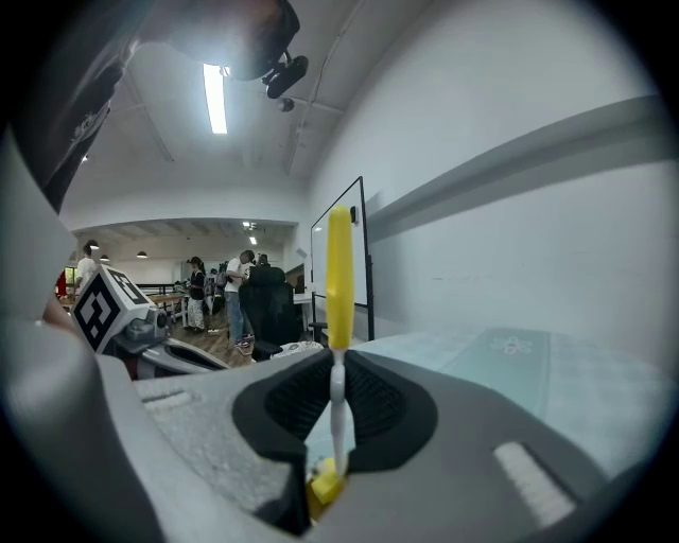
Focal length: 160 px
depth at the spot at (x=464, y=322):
75.8 cm
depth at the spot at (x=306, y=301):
246.0 cm
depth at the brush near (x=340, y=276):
8.9 cm
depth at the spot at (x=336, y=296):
9.1 cm
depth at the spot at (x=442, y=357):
42.8 cm
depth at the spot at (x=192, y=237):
398.6 cm
